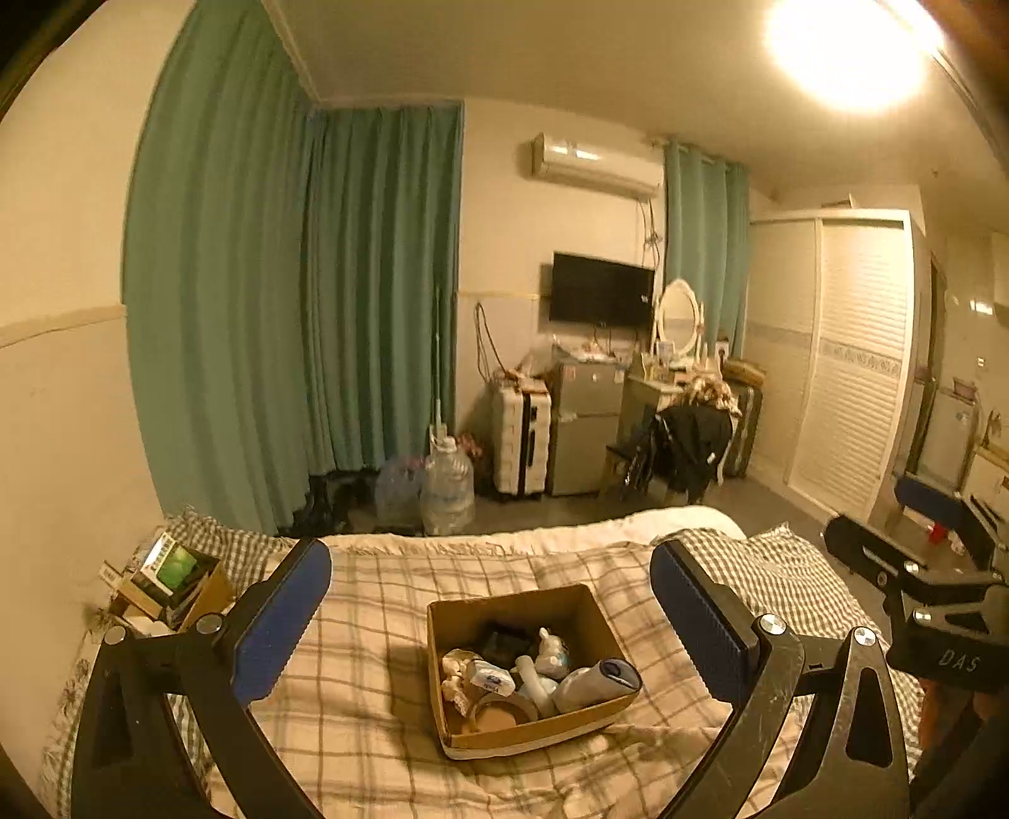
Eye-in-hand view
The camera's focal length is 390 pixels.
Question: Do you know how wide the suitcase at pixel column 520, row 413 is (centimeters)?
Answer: 30.4

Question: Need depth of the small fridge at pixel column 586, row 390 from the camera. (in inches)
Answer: 83.2

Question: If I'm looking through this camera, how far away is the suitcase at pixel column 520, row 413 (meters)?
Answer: 2.045

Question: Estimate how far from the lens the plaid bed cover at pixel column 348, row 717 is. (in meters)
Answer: 0.330

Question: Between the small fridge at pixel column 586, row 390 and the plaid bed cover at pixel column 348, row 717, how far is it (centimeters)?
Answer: 199.5

